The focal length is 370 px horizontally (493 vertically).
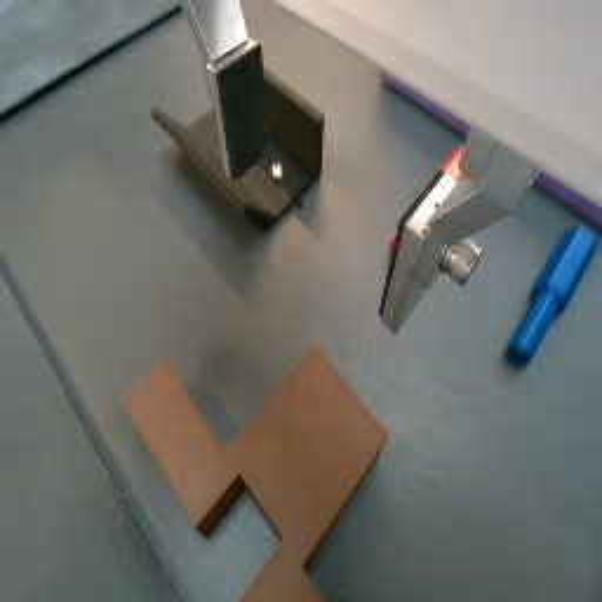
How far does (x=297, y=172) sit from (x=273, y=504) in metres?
0.208

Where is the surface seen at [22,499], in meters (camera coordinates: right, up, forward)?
(-0.138, -0.076, 0.185)

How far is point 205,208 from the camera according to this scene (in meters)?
0.313

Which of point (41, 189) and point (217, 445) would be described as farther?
point (41, 189)

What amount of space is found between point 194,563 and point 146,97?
1.083 ft

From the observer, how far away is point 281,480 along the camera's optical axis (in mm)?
195

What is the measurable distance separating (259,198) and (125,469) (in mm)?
181

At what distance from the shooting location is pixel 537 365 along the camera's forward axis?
0.822 feet

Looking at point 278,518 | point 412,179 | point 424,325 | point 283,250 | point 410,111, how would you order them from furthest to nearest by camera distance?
1. point 410,111
2. point 412,179
3. point 283,250
4. point 424,325
5. point 278,518

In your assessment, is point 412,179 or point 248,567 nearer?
point 248,567

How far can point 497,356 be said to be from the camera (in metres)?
0.254

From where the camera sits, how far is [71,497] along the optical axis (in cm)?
19.8

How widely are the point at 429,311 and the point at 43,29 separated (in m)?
0.426

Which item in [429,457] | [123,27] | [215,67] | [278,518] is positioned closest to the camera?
[215,67]

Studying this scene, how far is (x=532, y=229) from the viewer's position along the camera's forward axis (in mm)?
298

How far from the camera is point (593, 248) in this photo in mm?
269

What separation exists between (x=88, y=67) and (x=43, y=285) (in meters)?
0.217

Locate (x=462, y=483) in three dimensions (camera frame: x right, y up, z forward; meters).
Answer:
(0.102, -0.083, 0.221)

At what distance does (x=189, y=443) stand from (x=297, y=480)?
6.2 centimetres

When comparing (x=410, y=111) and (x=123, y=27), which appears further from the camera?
(x=123, y=27)

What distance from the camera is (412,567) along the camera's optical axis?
20.4 cm

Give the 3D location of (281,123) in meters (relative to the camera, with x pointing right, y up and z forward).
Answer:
(-0.012, 0.116, 0.318)

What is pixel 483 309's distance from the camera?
0.269 meters
